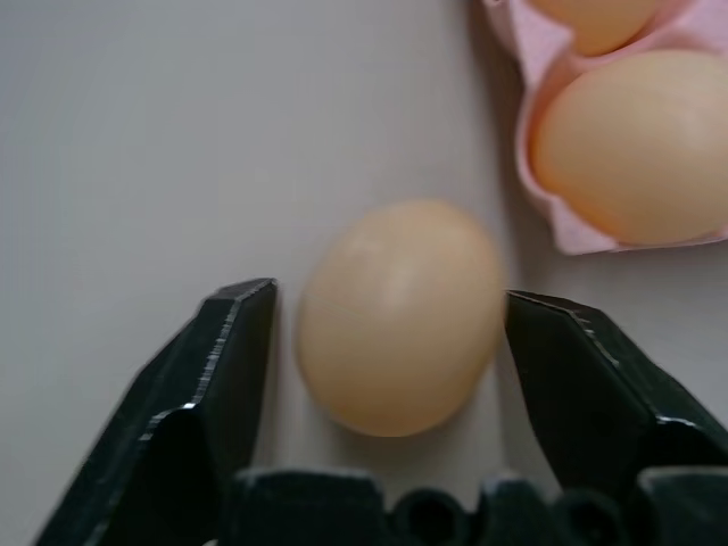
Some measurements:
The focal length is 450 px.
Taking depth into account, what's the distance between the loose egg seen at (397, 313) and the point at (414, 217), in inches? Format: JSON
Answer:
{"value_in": 0.8}
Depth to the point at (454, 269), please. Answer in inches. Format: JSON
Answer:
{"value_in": 3.1}
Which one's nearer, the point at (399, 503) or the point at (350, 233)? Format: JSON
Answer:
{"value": "point at (399, 503)"}
